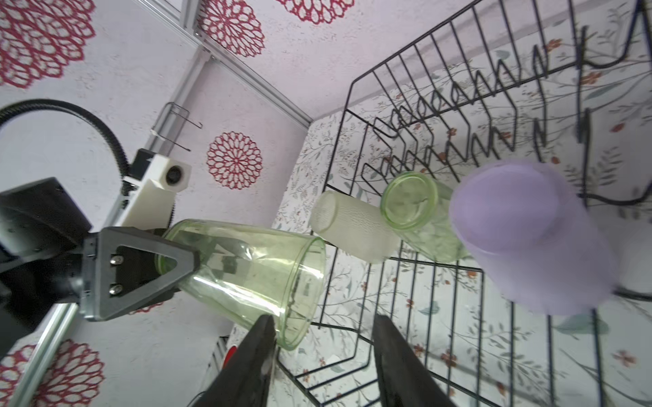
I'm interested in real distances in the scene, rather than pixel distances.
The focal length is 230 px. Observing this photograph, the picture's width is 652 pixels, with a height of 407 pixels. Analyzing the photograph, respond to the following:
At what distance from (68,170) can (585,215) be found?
2.682 feet

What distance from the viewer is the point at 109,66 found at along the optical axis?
1.788 ft

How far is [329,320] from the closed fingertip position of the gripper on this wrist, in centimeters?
34.7

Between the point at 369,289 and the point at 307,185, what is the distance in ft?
1.161

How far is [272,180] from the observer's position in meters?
0.797

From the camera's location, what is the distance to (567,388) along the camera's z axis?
189mm

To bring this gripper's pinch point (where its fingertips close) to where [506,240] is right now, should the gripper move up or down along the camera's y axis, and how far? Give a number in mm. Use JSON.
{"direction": "up", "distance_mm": 28}

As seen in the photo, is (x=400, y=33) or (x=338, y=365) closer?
(x=338, y=365)

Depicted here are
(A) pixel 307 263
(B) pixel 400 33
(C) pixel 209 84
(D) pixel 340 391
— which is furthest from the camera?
(C) pixel 209 84

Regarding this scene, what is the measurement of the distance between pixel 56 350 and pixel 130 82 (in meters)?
0.595

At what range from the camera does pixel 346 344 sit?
36.2 cm

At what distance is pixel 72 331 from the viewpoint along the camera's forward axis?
1.713 ft

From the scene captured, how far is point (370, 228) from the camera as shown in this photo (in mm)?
303

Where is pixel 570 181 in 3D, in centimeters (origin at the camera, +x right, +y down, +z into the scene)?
(25.5, -1.6, 23.5)

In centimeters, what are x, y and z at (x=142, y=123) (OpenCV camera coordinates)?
(-46.5, -17.8, 58.2)

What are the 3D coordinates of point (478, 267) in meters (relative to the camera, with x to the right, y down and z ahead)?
(0.181, 0.077, 0.267)

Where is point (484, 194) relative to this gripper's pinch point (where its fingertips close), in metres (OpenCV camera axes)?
(0.103, -0.053, 0.051)

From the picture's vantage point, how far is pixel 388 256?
13.08 inches

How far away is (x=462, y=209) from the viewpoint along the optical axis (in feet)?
0.500

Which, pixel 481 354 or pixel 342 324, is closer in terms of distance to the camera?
pixel 481 354

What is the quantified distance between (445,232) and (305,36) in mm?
515

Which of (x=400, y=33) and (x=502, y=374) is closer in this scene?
(x=502, y=374)

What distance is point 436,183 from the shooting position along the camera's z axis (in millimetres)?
223

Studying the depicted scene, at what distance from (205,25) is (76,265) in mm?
635

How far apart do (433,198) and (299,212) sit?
1.460ft

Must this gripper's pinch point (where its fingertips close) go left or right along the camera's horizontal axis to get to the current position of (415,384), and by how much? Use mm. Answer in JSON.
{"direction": "right", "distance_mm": 25}

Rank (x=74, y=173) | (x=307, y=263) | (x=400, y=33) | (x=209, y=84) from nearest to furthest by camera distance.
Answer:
1. (x=307, y=263)
2. (x=400, y=33)
3. (x=74, y=173)
4. (x=209, y=84)
